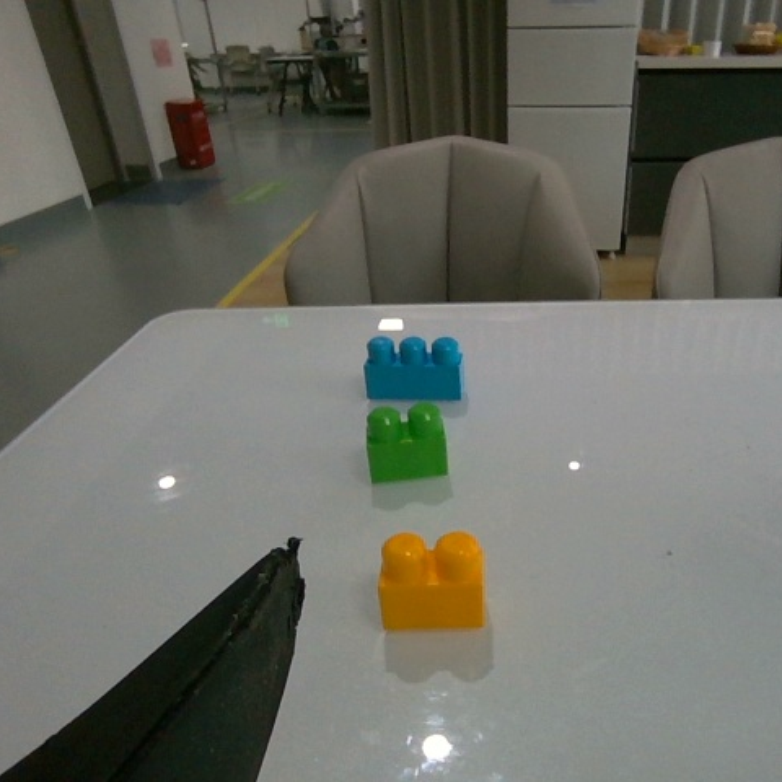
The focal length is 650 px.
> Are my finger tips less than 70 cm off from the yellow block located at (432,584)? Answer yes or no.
yes
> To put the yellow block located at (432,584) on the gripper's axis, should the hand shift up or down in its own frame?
down
